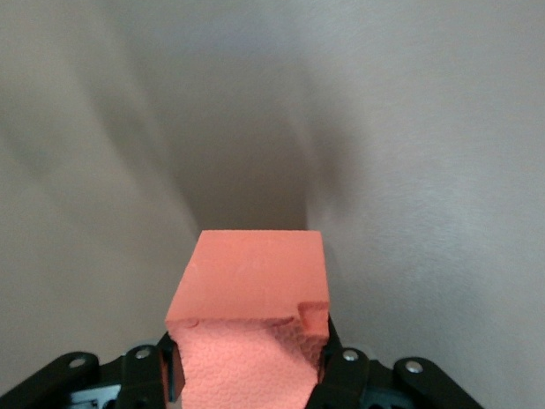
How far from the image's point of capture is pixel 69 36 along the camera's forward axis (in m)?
0.195

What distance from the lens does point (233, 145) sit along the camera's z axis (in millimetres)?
196

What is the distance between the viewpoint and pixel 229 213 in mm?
210

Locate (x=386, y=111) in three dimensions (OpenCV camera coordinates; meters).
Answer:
(0.059, -0.048, 0.175)

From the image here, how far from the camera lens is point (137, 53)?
191 mm

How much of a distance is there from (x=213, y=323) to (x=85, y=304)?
18.8cm

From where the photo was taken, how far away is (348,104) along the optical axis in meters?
0.178

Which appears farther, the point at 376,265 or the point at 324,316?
the point at 376,265

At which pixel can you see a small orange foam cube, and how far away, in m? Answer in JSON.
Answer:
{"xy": [253, 286], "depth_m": 0.130}

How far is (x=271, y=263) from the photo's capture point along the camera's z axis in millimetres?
143

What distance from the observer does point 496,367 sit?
0.208m

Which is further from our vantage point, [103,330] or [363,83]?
[103,330]

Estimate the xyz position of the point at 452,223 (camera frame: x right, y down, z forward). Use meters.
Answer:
(0.099, 0.010, 0.186)

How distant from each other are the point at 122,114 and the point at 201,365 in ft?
0.496

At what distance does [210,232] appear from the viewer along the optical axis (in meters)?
0.167

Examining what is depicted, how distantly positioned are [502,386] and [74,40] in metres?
0.331

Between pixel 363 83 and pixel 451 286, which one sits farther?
pixel 451 286

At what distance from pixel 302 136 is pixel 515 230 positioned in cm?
12.6
